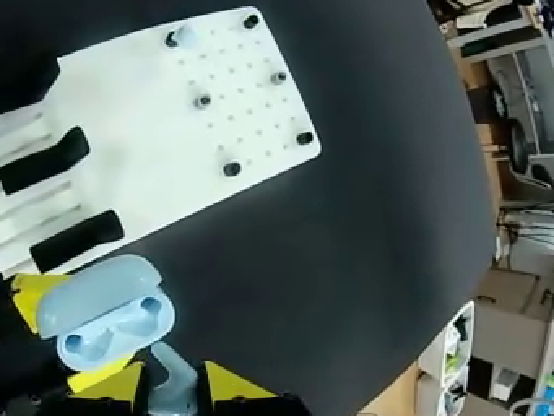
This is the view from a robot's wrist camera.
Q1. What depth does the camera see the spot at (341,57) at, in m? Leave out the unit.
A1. 0.360

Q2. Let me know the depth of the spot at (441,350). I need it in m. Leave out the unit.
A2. 1.402

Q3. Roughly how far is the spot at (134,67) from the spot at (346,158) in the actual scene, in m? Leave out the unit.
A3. 0.224

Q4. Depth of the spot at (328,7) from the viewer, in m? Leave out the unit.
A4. 0.356

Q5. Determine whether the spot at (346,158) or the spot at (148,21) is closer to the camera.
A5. spot at (148,21)

